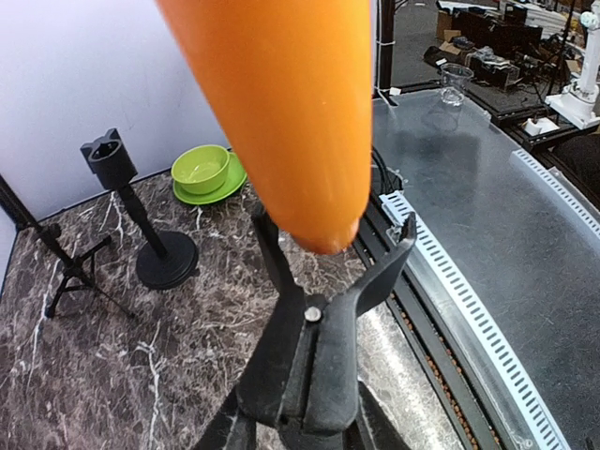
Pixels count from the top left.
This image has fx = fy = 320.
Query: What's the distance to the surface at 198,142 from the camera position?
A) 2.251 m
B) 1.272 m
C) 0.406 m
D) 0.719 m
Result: D
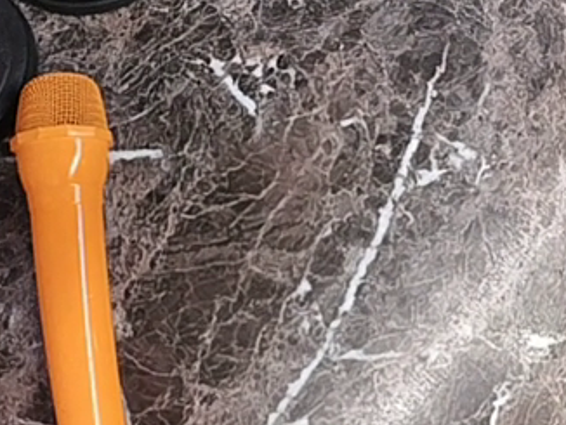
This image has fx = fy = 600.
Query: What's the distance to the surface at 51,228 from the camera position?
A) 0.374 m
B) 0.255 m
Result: B
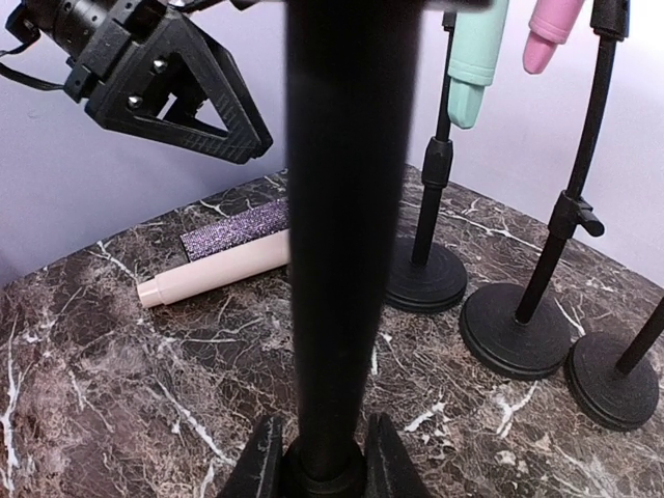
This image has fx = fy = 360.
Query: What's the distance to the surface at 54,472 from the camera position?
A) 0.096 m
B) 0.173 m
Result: B
